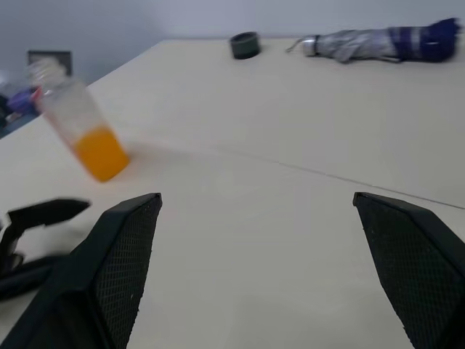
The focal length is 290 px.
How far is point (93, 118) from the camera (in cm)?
37.4
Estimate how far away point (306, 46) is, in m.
0.53
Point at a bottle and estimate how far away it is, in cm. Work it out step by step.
Location: (79, 128)
Opposite edges: (57, 132), (95, 102)
Size in pixels = sqrt((95 - 57)**2 + (132 - 102)**2) = 48 px
Physical size ~ 6.2 cm
Distance from the camera = focal length * physical size / size in pixels = 290 * 6.2 / 48 = 37.5 cm
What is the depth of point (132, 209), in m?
0.08
